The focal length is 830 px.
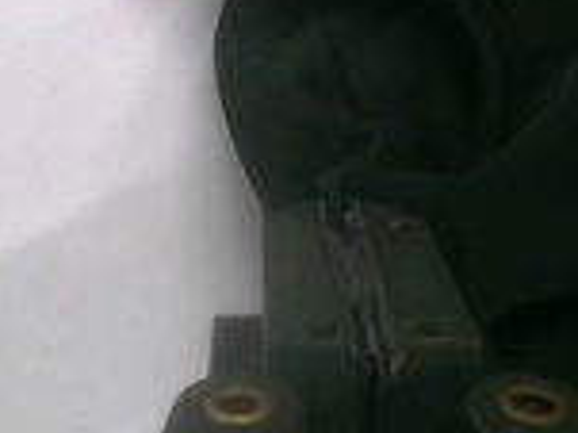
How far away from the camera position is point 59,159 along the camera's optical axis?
146 mm

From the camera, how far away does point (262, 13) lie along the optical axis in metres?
0.155

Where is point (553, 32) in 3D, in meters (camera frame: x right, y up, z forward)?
(0.054, 0.037, 0.171)

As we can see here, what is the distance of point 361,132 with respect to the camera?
123 millimetres

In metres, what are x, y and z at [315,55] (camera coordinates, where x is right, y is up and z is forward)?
(0.004, 0.027, 0.139)

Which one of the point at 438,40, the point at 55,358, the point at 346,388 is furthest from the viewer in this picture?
the point at 438,40

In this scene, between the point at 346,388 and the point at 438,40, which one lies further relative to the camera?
the point at 438,40

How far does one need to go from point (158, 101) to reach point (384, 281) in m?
0.086

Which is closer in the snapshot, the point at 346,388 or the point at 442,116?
the point at 346,388

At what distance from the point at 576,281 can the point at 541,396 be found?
0.184ft

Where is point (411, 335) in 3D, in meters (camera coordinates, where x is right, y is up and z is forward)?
(0.011, -0.011, 0.077)

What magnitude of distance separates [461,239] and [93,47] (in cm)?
8.5

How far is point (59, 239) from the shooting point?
139 millimetres

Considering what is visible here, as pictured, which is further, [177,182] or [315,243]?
[177,182]

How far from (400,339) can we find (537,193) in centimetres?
6.0

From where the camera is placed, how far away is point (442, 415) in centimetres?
7.7

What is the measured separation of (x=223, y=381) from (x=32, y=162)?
0.084 m

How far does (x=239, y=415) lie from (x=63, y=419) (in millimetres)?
65

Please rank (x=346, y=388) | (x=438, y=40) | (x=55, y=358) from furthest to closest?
(x=438, y=40)
(x=55, y=358)
(x=346, y=388)

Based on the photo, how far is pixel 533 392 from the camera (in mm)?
73

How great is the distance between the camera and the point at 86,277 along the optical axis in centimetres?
13.7

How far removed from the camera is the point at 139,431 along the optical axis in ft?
0.421

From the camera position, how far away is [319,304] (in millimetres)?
84
